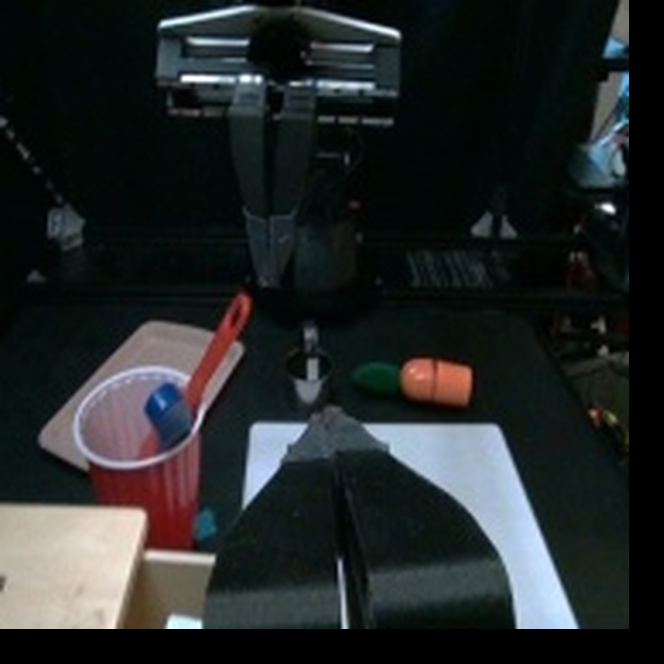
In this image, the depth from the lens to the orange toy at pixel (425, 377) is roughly 55.7 cm.
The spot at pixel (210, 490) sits 48.8 cm from the camera.
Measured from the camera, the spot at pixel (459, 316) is 71.5 cm away.
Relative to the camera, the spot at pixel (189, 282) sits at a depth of 81.1 cm.
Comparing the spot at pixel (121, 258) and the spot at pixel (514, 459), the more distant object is the spot at pixel (121, 258).
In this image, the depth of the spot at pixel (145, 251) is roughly 89.5 cm.
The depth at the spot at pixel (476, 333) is 68.1 cm.
